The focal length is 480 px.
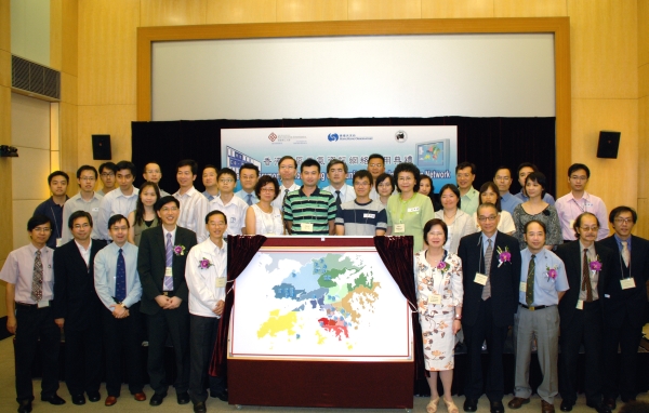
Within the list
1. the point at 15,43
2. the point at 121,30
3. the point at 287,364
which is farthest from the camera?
the point at 121,30

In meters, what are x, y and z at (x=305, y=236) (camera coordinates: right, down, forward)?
(-0.14, 0.22, 3.54)

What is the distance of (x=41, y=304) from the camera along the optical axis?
3697mm

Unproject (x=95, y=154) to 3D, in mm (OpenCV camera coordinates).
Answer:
(-3460, -793, 7266)

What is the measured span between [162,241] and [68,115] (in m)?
4.78

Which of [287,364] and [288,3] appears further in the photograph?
[288,3]

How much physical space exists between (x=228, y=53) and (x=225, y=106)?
80cm

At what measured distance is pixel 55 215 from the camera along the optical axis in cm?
498

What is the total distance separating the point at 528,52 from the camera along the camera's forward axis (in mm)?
7062

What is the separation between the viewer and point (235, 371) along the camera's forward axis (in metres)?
3.48

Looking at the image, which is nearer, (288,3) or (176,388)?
(176,388)

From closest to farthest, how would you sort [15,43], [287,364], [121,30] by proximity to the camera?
1. [287,364]
2. [15,43]
3. [121,30]

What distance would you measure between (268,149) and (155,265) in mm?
3718

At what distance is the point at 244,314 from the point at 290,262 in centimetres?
50

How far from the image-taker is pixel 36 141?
677 centimetres

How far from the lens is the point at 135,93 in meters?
7.40

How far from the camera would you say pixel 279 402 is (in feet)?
11.4

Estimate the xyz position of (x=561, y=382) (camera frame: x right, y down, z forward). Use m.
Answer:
(1.79, 1.33, 3.63)

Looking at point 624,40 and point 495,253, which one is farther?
point 624,40

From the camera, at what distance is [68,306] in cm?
368

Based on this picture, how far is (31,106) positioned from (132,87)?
1.41 m

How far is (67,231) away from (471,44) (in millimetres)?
5867

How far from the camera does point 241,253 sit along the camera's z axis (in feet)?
11.5
